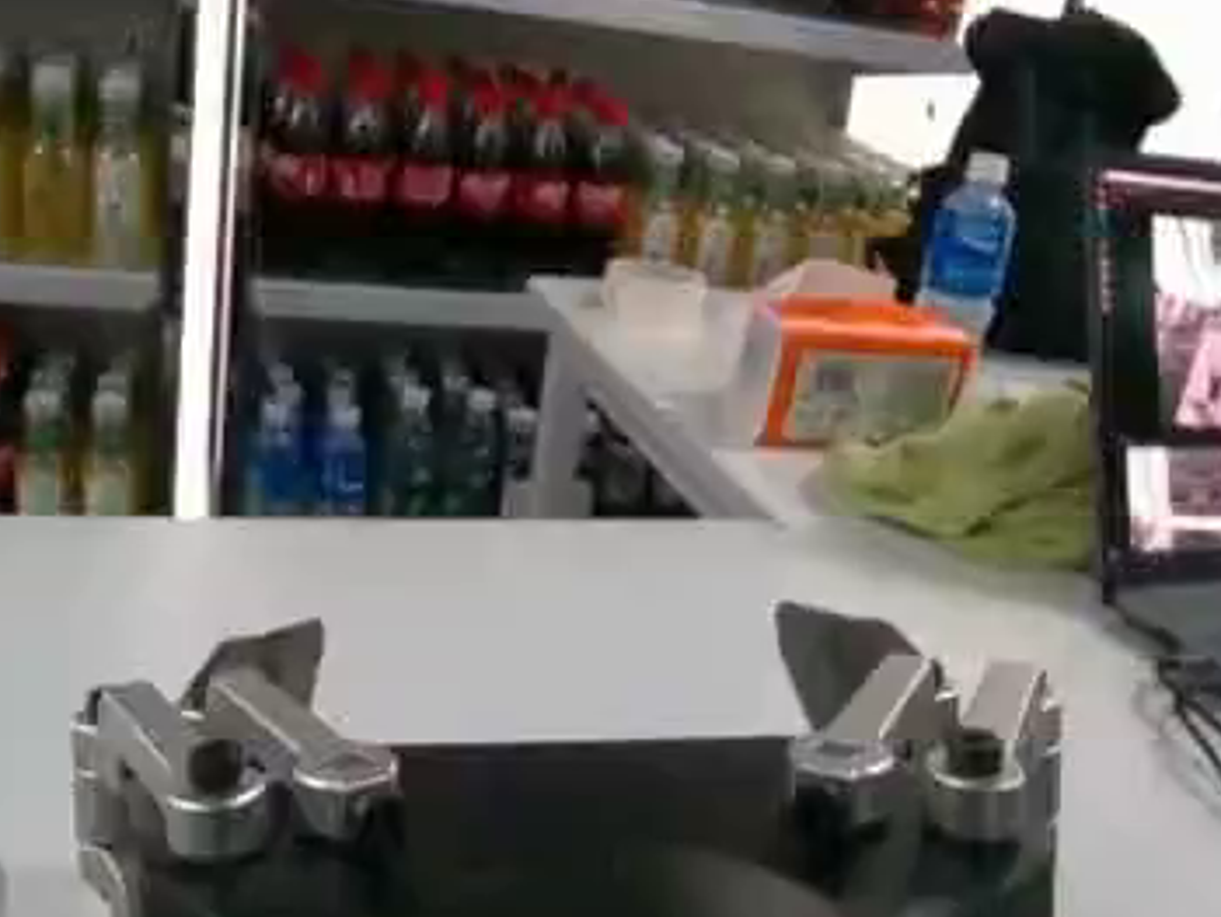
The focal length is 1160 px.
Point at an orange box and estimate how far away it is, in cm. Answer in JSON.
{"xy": [852, 364], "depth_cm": 79.9}
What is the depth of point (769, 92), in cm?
175.3
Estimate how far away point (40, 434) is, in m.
1.270
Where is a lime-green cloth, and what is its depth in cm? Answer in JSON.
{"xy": [985, 482], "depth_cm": 68.1}
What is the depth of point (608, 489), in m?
1.485
